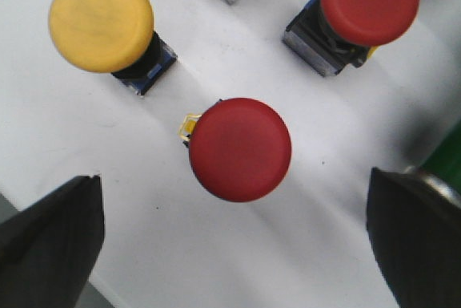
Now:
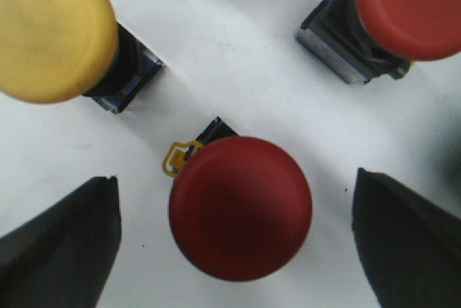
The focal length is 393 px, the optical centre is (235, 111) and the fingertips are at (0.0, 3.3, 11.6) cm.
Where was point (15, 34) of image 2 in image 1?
[83, 22]
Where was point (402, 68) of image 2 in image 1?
[361, 59]
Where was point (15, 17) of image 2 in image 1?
[84, 10]
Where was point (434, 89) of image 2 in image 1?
[391, 81]
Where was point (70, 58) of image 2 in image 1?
[122, 39]
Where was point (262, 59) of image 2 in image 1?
[255, 57]
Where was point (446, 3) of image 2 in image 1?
[384, 5]
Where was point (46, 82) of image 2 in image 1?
[104, 55]
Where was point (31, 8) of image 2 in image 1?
[96, 4]
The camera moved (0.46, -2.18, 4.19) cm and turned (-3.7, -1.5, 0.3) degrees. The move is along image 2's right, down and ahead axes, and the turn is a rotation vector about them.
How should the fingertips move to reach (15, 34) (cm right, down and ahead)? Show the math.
Match in image 1: (83, 22)
Lens distortion: small
With the camera's turn undone = (83, 22) rotated by (3.7, 1.5, -0.3) degrees = (92, -3)
Parallax in x = 92 − 15 = 77 px
Pixels from centre = 92 − 235 = -143 px
Depth = (focal length × move right − pixels from centre × move ahead) / parallax = (393 × 0.46 − (-143) × 4.19) / 77 = (180.78 − (-599.17)) / 77 = 779.95 / 77 = 10.1 cm
Right of the camera = (x − centre x) × depth / focal length = (15 − 235) × 10.1 / 393 = -5.7 cm
Down from the camera = (y − centre y) × depth / focal length = (34 − 111) × 10.1 / 393 = -2.0 cm
Offset = (right, down, depth) − fingertips = (-5.7, -2.0, 10.1) − (0.0, 3.3, 11.6) = (-5.7, -5.3, -1.5) cm
Between the fingers? no
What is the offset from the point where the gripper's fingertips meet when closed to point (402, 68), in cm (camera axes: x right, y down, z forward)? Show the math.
Match in image 1: (361, 59)
Lens distortion: small
With the camera's turn undone = (361, 59) rotated by (3.7, 1.5, -0.3) degrees = (374, 32)
Parallax in y = 32 − 68 = -36 px
Pixels from centre = 32 − 111 = -79 px
Depth = (focal length × move down − pixels from centre × move ahead) / parallax = (393 × (-2.18) − (-79) × 4.19) / (-36) = (-856.74 − (-331.01)) / (-36) = -525.73 / (-36) = 14.6 cm
Right of the camera = (x − centre x) × depth / focal length = (402 − 235) × 14.6 / 393 = 6.2 cm
Down from the camera = (y − centre y) × depth / focal length = (68 − 111) × 14.6 / 393 = -1.6 cm
Offset = (right, down, depth) − fingertips = (6.2, -1.6, 14.6) − (0.0, 3.3, 11.6) = (6.2, -4.9, 3.0) cm
Between the fingers? no
